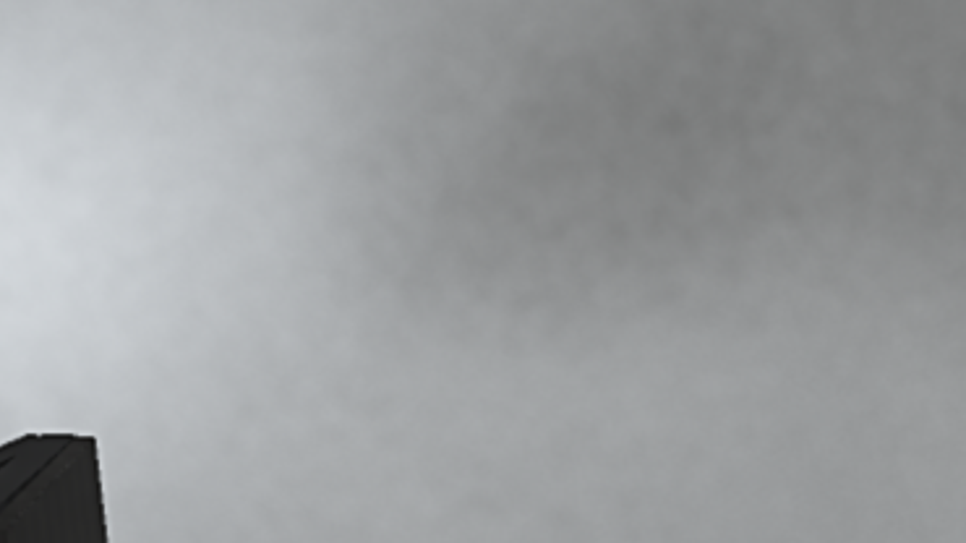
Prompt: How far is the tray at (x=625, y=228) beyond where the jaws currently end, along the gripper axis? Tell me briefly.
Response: 3.7cm forward.

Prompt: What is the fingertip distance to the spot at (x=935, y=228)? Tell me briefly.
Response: The gap is 5.6cm.

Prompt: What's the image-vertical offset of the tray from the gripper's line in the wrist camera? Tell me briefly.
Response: I'd say 1.9cm up.

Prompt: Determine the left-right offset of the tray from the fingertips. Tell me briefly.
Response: Approximately 0.2cm to the right.

